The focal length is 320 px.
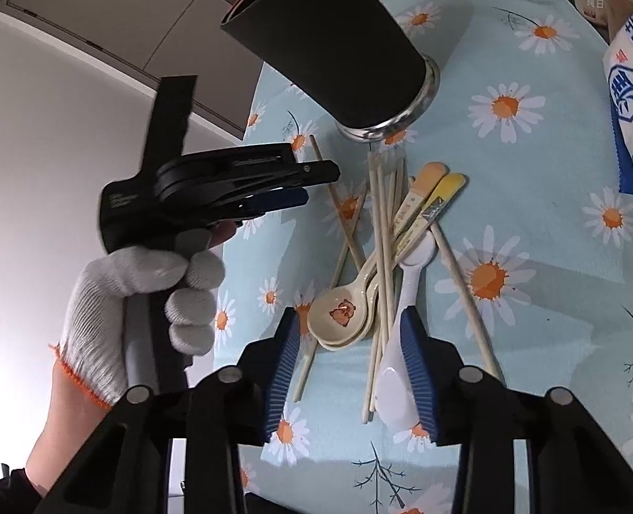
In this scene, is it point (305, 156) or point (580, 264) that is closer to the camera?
point (580, 264)

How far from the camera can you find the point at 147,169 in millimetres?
158

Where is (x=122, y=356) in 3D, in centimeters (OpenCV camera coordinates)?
(-11.6, 6.0, 15.5)

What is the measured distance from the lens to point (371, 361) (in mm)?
210

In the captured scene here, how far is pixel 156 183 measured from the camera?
148 mm

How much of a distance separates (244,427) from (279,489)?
9.67 inches

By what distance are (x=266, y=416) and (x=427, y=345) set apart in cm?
5.4

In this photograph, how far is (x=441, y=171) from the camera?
0.210m

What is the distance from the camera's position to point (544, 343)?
0.458ft

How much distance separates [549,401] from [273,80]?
537 mm

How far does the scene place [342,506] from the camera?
0.192 m

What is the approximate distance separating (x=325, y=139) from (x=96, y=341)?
28.2 cm

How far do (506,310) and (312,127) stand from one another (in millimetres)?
283

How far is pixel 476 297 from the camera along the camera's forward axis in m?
0.177

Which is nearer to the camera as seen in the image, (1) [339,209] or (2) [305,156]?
(1) [339,209]

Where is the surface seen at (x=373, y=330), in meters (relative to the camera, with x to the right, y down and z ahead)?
(0.040, 0.054, 0.221)

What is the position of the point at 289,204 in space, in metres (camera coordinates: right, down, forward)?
(-0.020, -0.037, 0.222)

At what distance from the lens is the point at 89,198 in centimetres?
112.3

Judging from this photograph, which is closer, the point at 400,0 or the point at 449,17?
the point at 449,17

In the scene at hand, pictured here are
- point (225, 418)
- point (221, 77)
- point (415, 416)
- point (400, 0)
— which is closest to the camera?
point (225, 418)

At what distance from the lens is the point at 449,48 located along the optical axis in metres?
0.236

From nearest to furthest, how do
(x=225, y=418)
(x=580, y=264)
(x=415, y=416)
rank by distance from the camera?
(x=225, y=418), (x=580, y=264), (x=415, y=416)

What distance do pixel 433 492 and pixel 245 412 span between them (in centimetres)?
16.8
